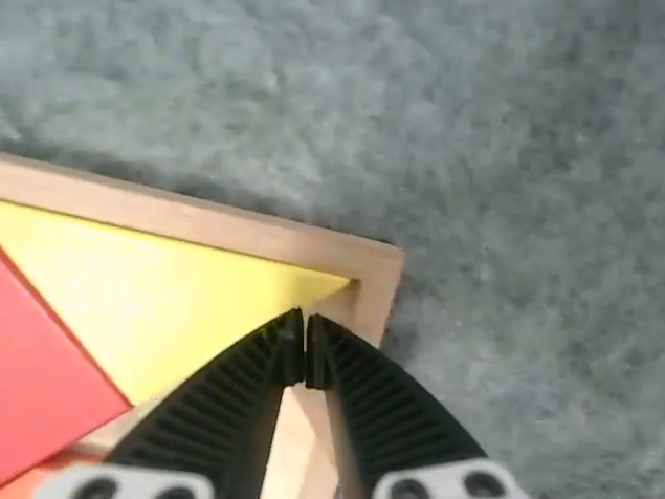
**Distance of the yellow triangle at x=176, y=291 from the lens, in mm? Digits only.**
128

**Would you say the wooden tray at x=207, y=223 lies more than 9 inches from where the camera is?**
No

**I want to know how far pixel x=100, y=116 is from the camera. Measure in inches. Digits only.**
4.8

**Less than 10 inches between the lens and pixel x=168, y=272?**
Yes

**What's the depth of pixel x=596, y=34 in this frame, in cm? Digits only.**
11.6

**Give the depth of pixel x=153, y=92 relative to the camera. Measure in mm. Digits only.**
120

